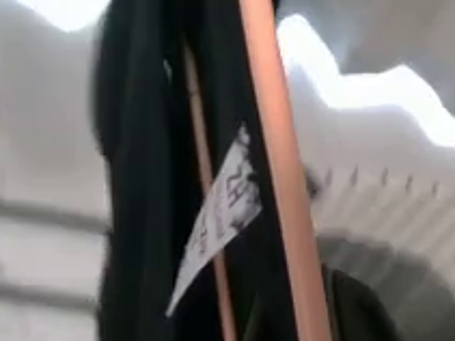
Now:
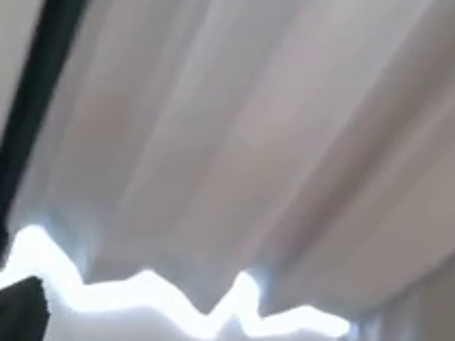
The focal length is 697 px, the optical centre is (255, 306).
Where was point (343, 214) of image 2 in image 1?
out of view
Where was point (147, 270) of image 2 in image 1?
[402, 66]
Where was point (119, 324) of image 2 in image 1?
[369, 125]
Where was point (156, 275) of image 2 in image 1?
[410, 71]
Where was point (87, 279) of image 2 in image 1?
[343, 69]
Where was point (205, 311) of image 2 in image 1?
out of view
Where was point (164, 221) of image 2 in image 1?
[426, 11]
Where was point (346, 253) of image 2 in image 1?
out of view
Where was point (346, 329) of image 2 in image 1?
out of view
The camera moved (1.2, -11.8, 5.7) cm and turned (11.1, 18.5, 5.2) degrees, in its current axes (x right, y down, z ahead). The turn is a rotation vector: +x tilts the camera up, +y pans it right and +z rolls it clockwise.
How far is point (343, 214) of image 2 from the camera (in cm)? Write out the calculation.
Match in image 1: out of view, so can't triangulate
Depth by eye ≈ 126.6 cm
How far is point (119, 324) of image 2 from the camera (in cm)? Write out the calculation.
Match in image 1: (369, 125)
Lens distortion: small
With the camera's turn undone = (369, 125) rotated by (-11.1, -18.5, -5.2) degrees = (131, 265)
Disparity in y = 265 - 324 = -59 px
Pixels from centre = 265 - 306 = -41 px
Depth = (focal length * move down - pixels from centre * move ahead) / disparity = (697 * (-11.8) - (-41) * 5.7) / (-59) = (-8224.6 - (-233.7)) / (-59) = -7990.9 / (-59) = 135.4 cm
